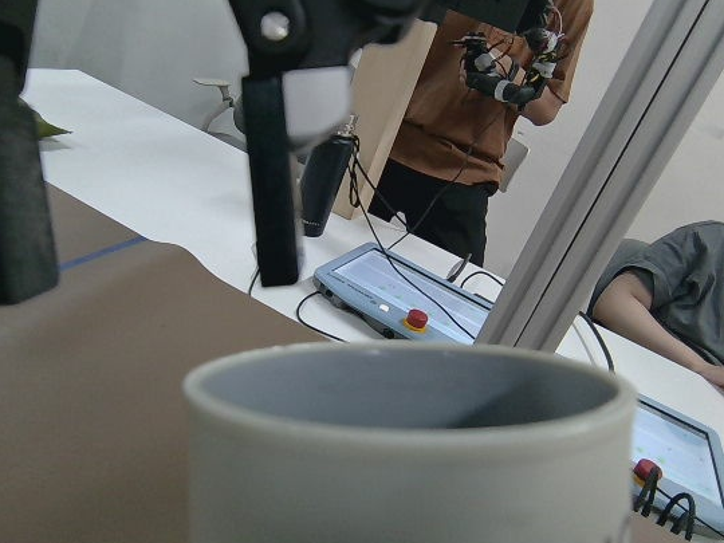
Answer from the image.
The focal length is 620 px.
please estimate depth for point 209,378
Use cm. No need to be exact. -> 13 cm
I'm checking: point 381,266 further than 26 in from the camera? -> yes
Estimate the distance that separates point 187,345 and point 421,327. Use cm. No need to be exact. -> 41 cm
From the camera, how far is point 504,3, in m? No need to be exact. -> 1.03 m
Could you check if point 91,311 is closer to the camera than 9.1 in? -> no
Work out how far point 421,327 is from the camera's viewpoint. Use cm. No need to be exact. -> 87 cm
